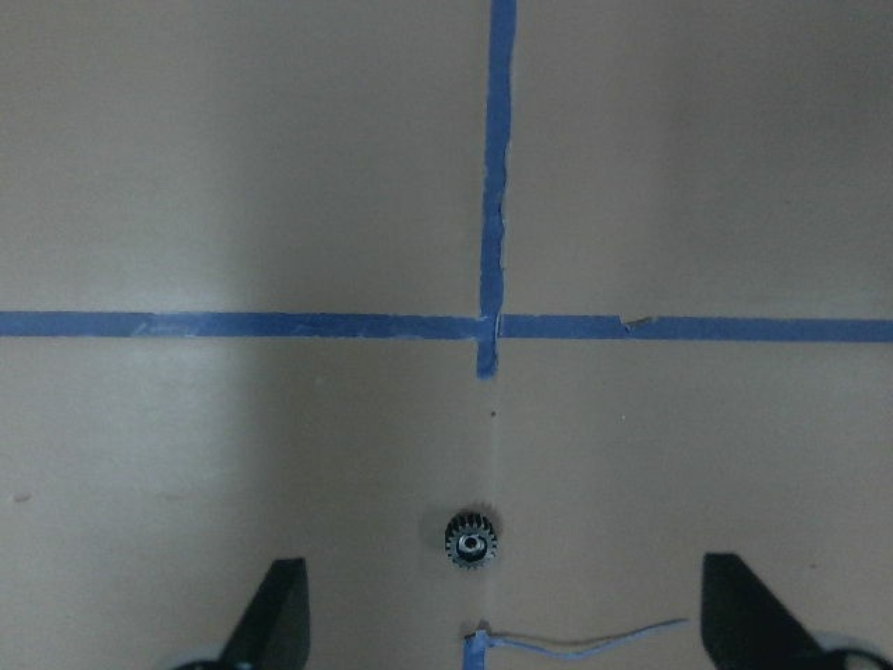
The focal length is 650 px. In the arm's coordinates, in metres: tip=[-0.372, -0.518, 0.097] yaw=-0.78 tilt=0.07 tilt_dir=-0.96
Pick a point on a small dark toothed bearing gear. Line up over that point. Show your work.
Small dark toothed bearing gear: at (469, 529)
Where the gripper would land: (461, 438)
Gap right in the picture ≈ 0.002 m
Gap up in the picture ≈ -0.037 m
Picture right, in the arm's axes = (cos(yaw), sin(yaw)) = (cos(-0.78), sin(-0.78)) = (0.711, -0.703)
Picture up, in the arm's axes = (-sin(yaw), cos(yaw)) = (0.703, 0.711)
Move = gap right × picture right + gap up × picture up = 0.002 × (0.711, -0.703) + (-0.037) × (0.703, 0.711) = (-0.025, -0.028) m
Target = tip + move = (-0.372, -0.518) + (-0.025, -0.028) = (-0.397, -0.546) m
Distance to move = √((-0.025)² + (-0.028)²) = 0.038 m
Lined up before moving (within 0.02 m)? 0.038 ≥ 0.02, so no
